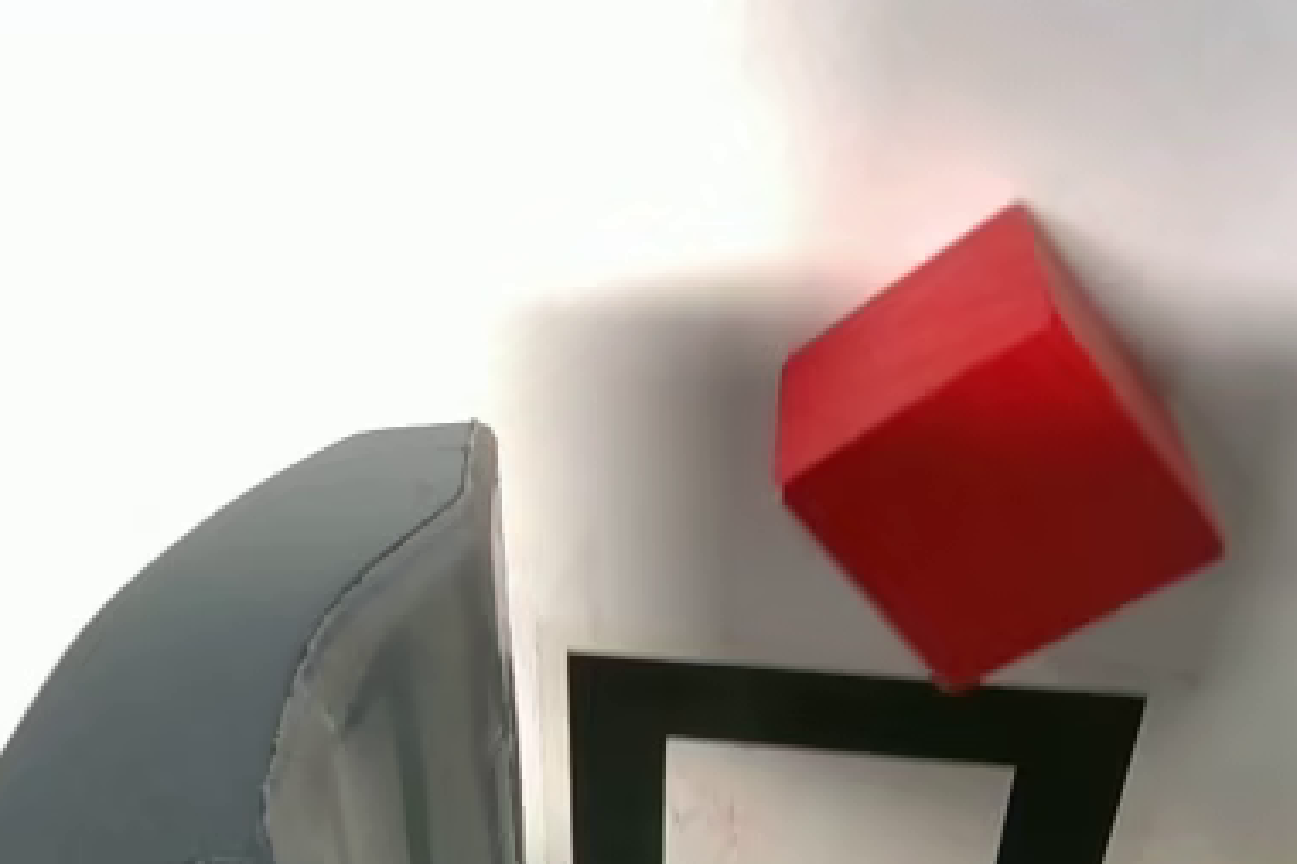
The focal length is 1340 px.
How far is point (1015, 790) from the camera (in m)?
0.236
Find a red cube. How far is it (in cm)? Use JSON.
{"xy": [977, 449], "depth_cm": 16.0}
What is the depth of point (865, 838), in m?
0.250
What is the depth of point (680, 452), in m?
0.214
